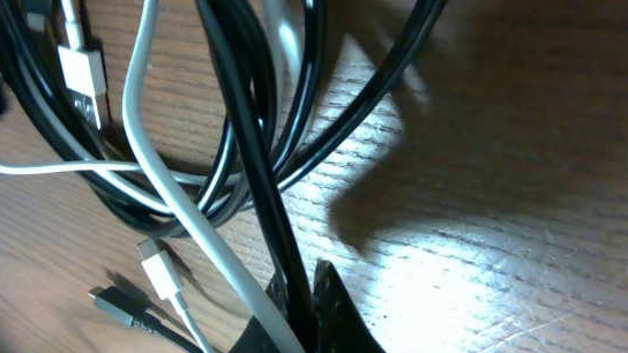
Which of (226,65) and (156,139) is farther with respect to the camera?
(156,139)

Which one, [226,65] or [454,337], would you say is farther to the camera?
[454,337]

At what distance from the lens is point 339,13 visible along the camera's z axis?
0.08m

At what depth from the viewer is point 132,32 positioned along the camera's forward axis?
0.10 metres

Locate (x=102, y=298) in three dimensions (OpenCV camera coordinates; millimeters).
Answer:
(-101, 58, 174)

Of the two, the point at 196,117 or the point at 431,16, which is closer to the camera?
the point at 431,16

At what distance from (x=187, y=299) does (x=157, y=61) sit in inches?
3.82

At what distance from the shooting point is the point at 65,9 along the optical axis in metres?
0.10

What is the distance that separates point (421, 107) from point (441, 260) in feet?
0.13

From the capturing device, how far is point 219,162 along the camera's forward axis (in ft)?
0.32

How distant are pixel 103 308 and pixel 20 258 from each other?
0.263 ft

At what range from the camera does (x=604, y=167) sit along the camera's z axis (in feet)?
0.24

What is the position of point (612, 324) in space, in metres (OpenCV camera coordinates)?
(0.065, 0.032, 0.085)

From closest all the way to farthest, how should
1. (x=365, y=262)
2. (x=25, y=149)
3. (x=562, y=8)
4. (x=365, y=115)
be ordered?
(x=562, y=8), (x=365, y=115), (x=365, y=262), (x=25, y=149)

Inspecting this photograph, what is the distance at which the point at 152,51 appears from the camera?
0.339 ft

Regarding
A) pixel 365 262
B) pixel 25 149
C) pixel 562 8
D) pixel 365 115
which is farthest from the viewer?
pixel 25 149

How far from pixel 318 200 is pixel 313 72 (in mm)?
36

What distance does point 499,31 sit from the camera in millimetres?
69

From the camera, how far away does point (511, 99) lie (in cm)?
7.3

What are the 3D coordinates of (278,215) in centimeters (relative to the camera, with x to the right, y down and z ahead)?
(-0.7, 0.7, 6.9)

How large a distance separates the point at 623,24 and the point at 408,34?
3.4cm

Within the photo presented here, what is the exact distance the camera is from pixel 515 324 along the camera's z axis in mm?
95

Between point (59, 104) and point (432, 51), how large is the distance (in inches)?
4.45
